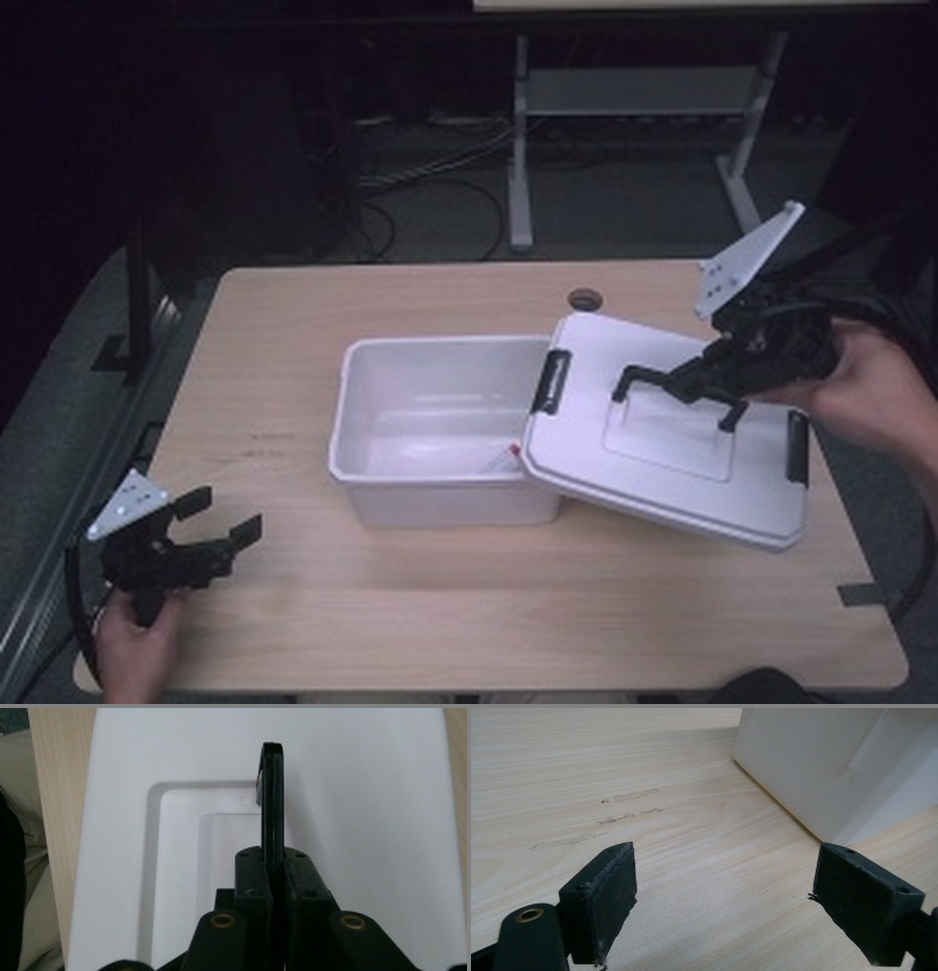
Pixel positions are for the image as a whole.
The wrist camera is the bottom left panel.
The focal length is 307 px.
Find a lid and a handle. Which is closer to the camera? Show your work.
Lid: pixel (376, 791), depth ≈ 15.1 cm
Handle: pixel (272, 791), depth ≈ 10.1 cm
Compare the depths: 10.1 < 15.1
Answer: handle
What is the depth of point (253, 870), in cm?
9.3
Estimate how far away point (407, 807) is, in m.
0.14
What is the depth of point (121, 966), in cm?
6.0
